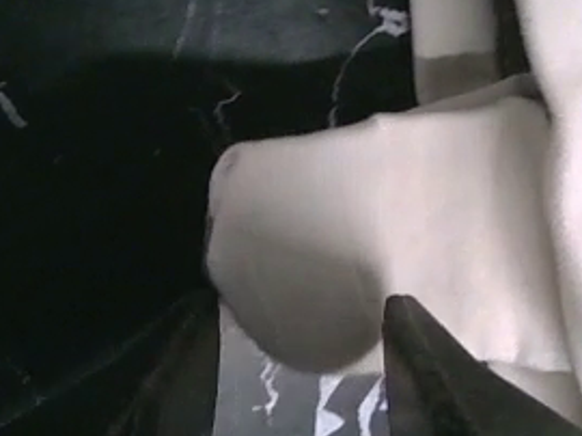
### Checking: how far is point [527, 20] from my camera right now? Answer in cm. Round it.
13

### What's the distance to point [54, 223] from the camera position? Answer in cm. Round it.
15

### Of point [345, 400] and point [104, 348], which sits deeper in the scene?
point [345, 400]

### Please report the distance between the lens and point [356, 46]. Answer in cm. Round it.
16

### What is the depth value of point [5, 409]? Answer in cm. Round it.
15

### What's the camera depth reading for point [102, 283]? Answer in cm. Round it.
15

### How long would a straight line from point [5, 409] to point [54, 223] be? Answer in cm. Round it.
4

